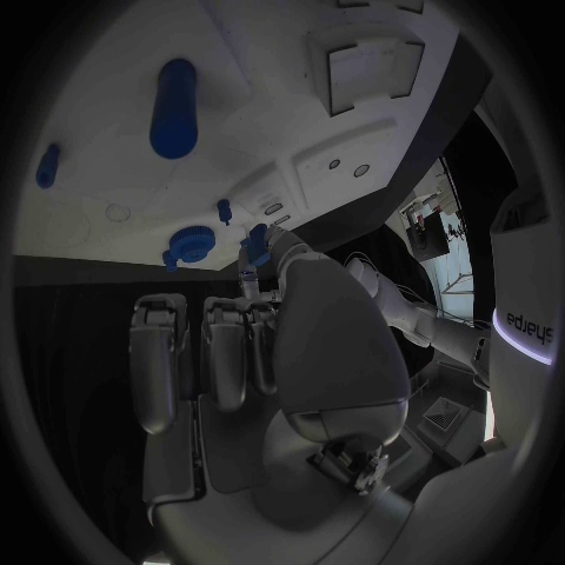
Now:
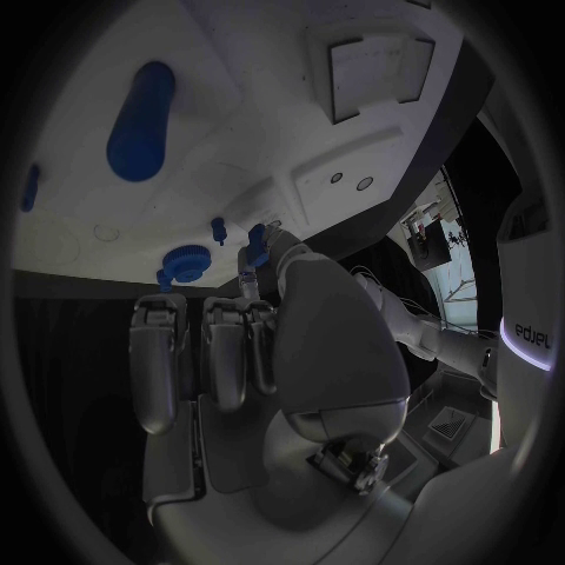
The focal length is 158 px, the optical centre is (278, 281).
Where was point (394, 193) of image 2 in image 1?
[391, 181]
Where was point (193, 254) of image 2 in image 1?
[199, 235]
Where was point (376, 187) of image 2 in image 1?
[372, 174]
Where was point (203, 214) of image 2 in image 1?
[210, 196]
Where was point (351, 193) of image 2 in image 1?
[348, 179]
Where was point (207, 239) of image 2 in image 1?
[213, 220]
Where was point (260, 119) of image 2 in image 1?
[266, 110]
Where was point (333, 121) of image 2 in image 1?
[331, 114]
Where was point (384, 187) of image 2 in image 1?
[380, 175]
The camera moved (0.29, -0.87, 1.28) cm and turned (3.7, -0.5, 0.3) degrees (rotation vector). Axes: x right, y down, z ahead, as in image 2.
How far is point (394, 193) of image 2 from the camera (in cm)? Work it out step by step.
Match in image 1: (391, 181)
Lens distortion: too large to triangulate
Depth by eye ≈ 22.2 cm
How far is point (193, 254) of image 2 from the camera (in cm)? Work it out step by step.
Match in image 1: (199, 235)
Lens distortion: too large to triangulate
Depth by eye ≈ 16.3 cm
